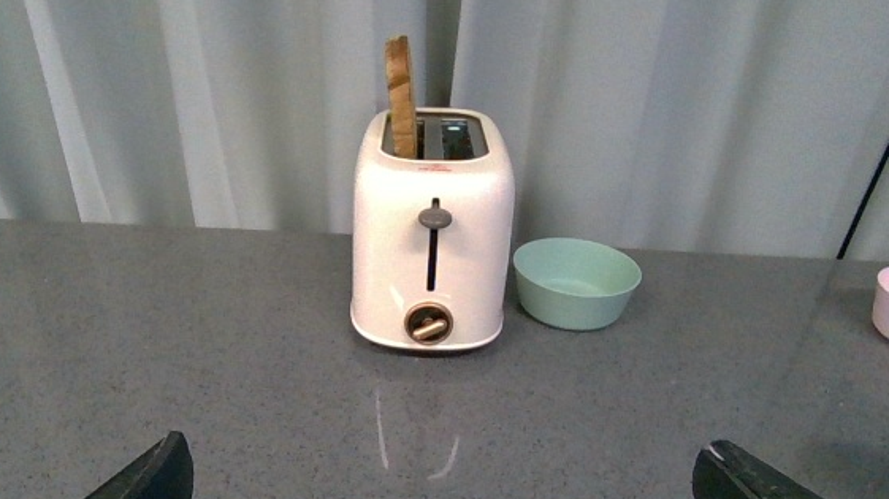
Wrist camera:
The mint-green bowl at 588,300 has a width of 11.3 cm.
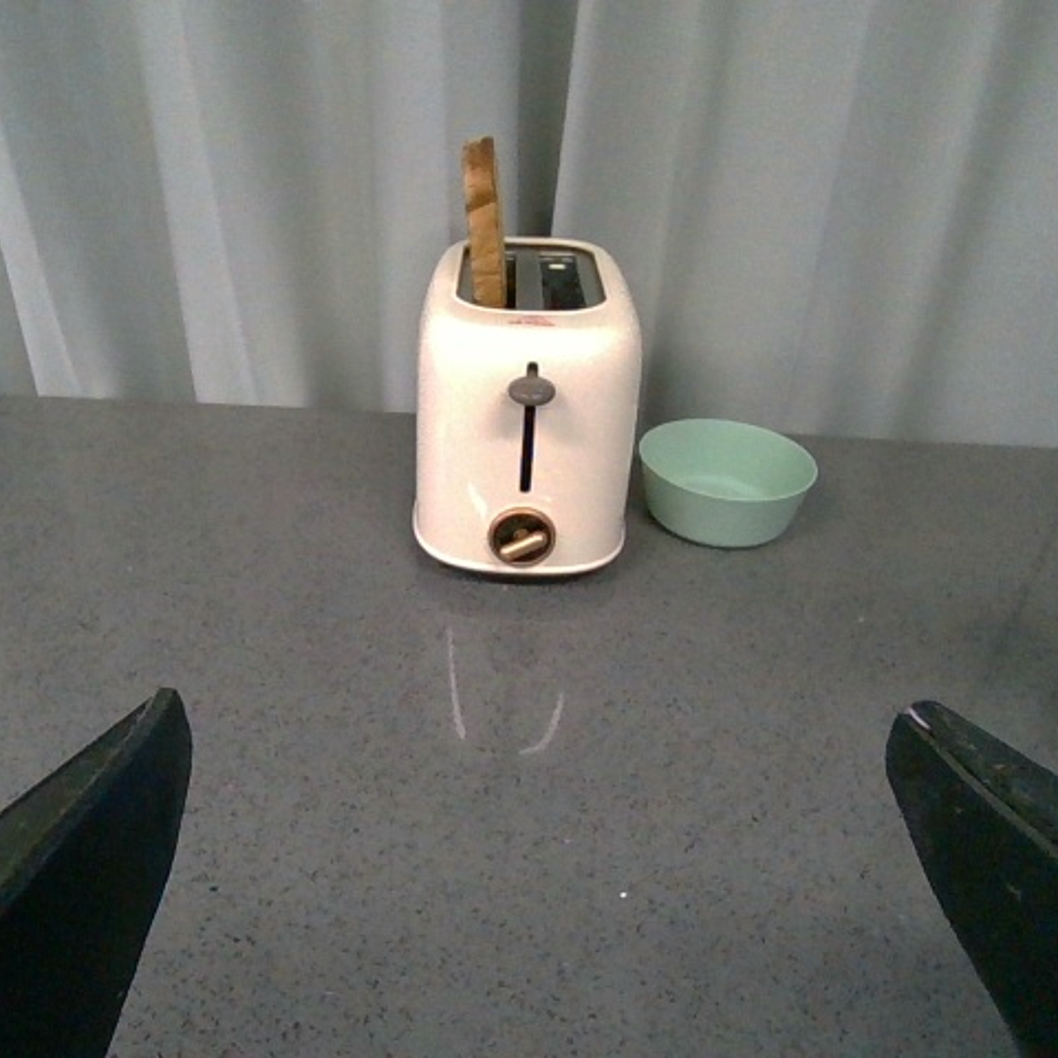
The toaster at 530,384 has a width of 12.4 cm.
